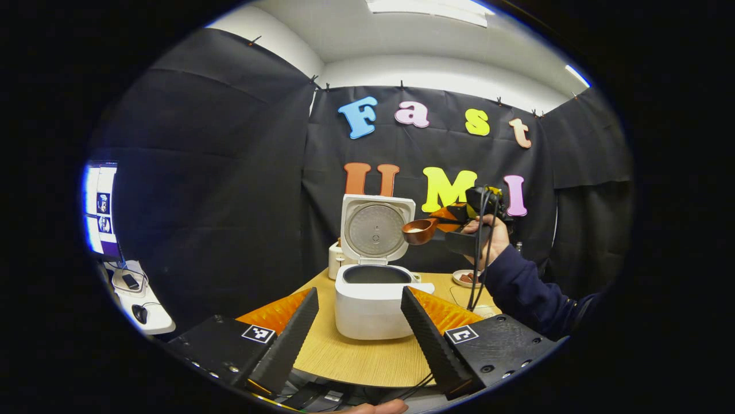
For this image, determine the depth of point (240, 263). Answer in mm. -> 659
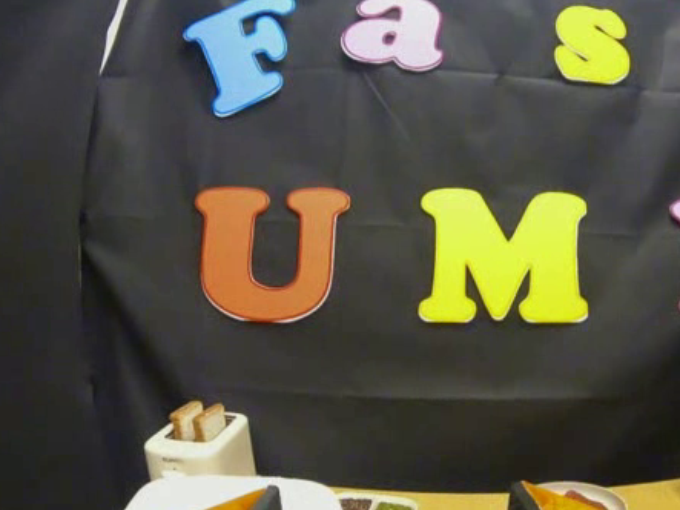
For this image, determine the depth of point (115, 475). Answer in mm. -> 899
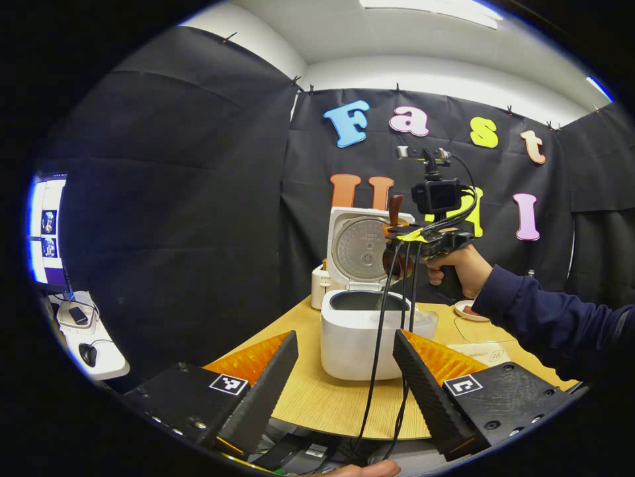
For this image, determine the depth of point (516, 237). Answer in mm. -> 698
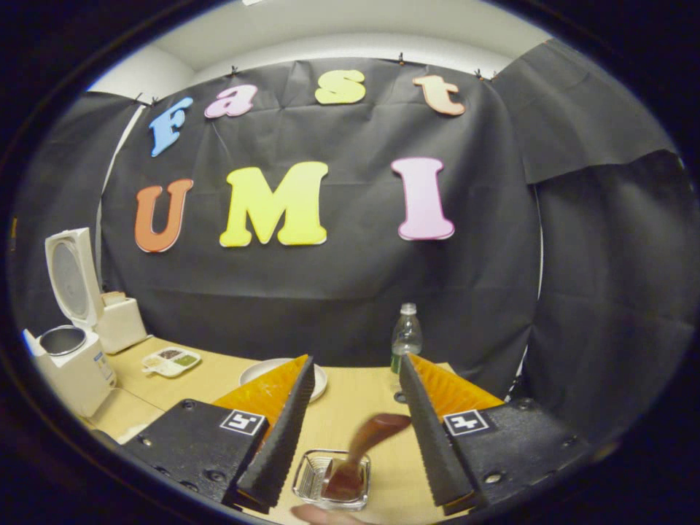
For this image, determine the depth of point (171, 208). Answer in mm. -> 642
